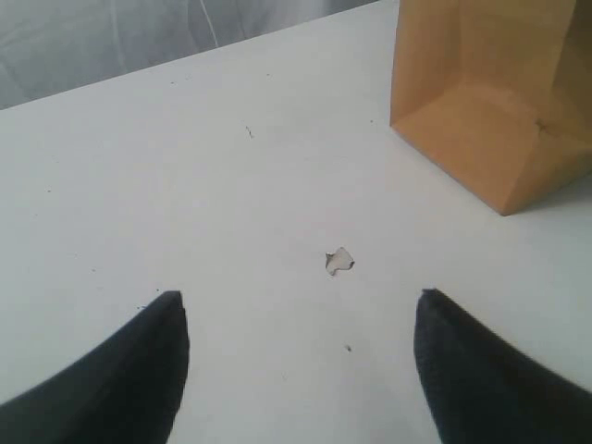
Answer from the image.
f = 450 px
Question: is the camera less than 60 centimeters away from the bag @ x=490, y=103
True or false?
Answer: true

Question: is the camera less than 20 centimeters away from the surface at x=428, y=114
True or false?
Answer: false

Question: is the camera less than 17 centimeters away from the surface at x=556, y=181
True or false?
Answer: false

Question: is the camera less than 34 centimeters away from the surface at x=235, y=80
True or false?
Answer: false

Question: is the camera less than 200 centimeters away from the surface at x=174, y=39
True or false?
Answer: true

Question: is the camera less than 91 centimeters away from the surface at x=218, y=104
True or false?
Answer: true

Question: Can you tell me which is farther away, the surface at x=34, y=39 or the surface at x=85, y=207?
Answer: the surface at x=34, y=39

